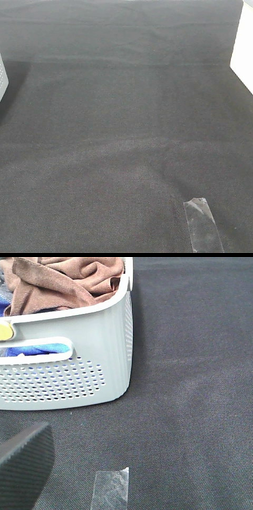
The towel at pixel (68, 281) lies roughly 39.8 centimetres from the fingertips.
